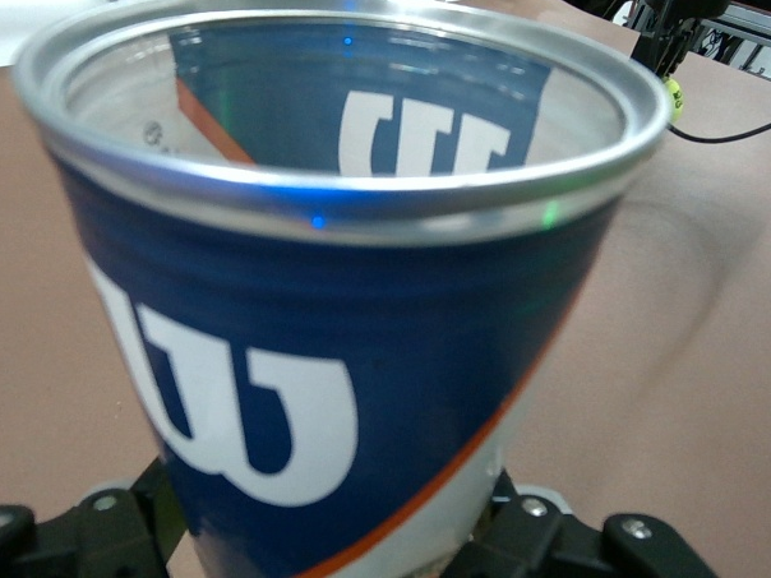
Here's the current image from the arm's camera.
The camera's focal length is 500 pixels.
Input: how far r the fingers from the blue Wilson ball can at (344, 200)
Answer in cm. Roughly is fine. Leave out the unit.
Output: 13
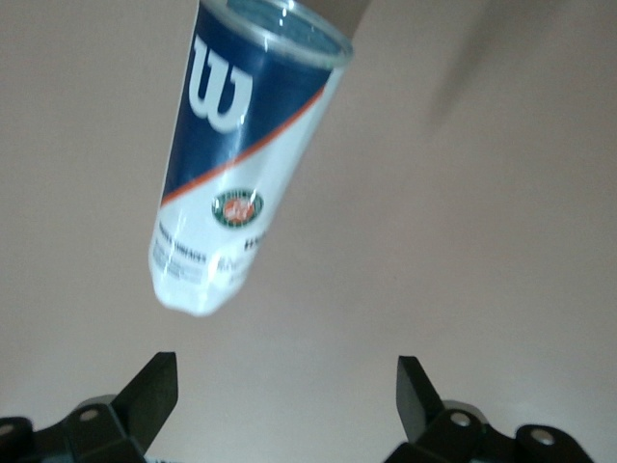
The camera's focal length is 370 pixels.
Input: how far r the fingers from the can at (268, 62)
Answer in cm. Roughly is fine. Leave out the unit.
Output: 14
